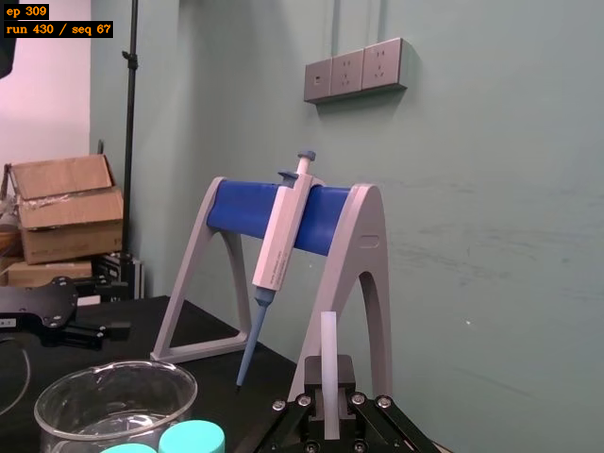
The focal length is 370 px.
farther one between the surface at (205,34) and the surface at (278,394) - The surface at (205,34).
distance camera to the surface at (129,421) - 26.1 cm.
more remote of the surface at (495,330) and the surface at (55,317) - The surface at (495,330).
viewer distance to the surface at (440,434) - 68.7 cm.
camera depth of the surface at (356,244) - 32.9 cm.
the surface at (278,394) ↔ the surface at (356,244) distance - 25.7 cm.
